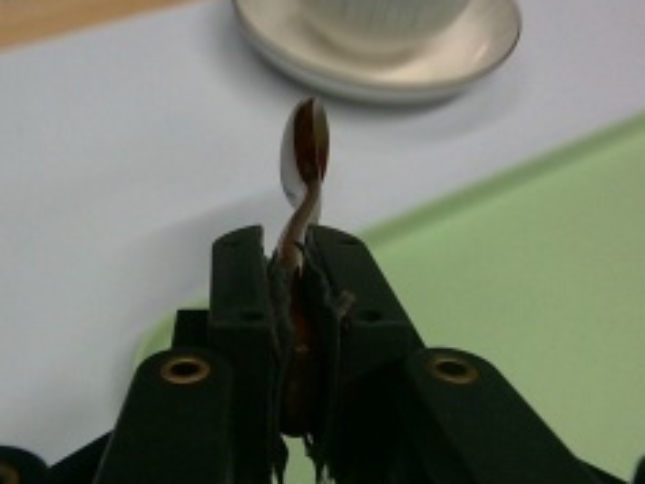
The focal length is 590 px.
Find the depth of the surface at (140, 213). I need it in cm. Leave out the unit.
29.0

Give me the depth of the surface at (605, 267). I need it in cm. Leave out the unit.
31.3

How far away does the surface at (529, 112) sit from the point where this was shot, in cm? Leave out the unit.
38.8

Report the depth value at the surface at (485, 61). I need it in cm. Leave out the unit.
36.9

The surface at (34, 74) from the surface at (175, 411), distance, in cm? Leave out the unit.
34.5

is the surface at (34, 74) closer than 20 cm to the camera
no

